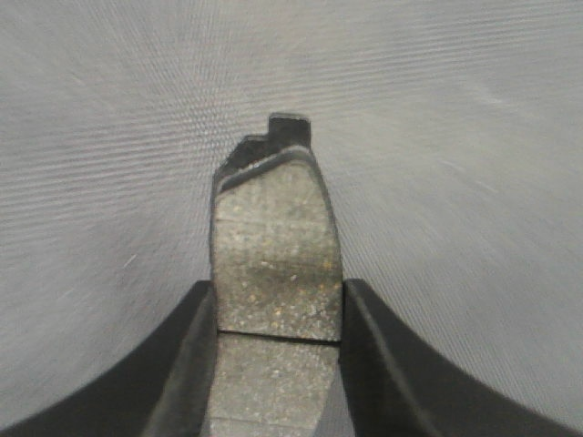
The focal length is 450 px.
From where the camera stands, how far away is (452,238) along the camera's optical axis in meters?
0.178

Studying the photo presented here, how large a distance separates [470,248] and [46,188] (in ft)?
0.521

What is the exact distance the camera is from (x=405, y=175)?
6.90 inches

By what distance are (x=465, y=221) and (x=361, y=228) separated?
0.043 meters

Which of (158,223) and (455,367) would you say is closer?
(455,367)

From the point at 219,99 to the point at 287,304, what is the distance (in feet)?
0.277

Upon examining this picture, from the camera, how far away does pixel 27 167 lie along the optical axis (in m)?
0.154

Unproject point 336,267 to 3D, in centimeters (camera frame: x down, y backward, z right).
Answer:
(1.7, -11.4, 1.4)

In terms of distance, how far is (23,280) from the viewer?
15.4 cm

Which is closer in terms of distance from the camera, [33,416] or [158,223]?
[33,416]

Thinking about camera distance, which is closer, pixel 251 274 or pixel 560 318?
pixel 251 274

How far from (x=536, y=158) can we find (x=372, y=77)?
7.6 centimetres

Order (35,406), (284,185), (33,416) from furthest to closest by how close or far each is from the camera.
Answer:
1. (35,406)
2. (284,185)
3. (33,416)

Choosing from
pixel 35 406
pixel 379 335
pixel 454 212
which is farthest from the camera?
pixel 454 212

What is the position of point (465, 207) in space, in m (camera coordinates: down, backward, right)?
(0.003, -0.179, 0.073)

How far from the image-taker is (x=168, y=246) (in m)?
0.161

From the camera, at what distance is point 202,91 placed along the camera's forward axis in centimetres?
16.3

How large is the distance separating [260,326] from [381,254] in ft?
0.242

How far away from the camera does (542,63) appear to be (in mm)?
186

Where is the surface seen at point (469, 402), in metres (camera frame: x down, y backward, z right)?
(0.030, -0.067, 0.028)

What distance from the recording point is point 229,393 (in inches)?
4.70

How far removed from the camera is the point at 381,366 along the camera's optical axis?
0.083 m

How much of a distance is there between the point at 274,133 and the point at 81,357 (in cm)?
10.6
